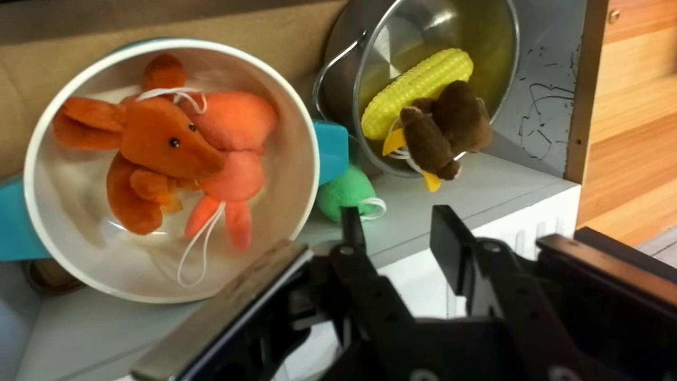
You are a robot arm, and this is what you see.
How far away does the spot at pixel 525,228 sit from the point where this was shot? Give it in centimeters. 24.3 centimeters
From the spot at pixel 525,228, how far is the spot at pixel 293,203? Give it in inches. 5.8 inches
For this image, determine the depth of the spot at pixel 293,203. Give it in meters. 0.210 meters
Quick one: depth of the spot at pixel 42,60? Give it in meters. 0.183 meters
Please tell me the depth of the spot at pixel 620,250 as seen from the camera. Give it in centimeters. 26.2 centimeters
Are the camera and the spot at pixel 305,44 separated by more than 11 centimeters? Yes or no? yes
